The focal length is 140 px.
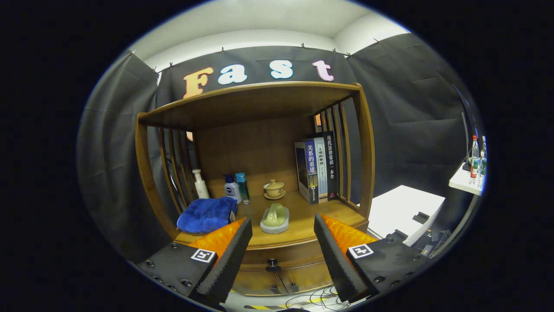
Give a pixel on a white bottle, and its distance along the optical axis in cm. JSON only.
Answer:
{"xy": [201, 183], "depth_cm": 50.7}

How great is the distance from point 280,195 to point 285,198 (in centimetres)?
2.6

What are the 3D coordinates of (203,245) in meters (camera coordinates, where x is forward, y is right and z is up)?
(0.078, -0.059, -0.073)

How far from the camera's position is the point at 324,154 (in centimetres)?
46.4

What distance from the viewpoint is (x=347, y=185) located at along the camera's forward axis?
1.358 feet

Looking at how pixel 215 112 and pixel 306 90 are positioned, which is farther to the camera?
pixel 215 112

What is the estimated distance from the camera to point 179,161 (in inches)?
17.01

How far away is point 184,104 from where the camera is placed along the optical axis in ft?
0.799

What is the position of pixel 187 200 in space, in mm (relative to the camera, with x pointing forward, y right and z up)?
(419, -342, -164)

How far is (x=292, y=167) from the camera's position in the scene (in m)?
0.664

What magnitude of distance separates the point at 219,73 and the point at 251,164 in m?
1.003

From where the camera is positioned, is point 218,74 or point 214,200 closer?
point 214,200

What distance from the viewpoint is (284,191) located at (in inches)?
24.01

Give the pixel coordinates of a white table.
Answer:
(404, 209)

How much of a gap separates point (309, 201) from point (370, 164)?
0.921ft

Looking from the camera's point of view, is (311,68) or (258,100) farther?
(311,68)

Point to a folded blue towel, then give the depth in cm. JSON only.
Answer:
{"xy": [207, 214], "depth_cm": 36.3}

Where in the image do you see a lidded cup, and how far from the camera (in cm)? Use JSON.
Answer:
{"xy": [275, 188], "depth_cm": 55.6}

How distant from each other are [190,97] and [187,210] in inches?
15.00

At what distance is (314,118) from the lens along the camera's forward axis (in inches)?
24.48

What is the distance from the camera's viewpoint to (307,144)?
0.456 m

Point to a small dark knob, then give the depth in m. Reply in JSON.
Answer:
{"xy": [272, 263], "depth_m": 0.274}

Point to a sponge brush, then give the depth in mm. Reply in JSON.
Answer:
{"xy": [275, 218], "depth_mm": 353}
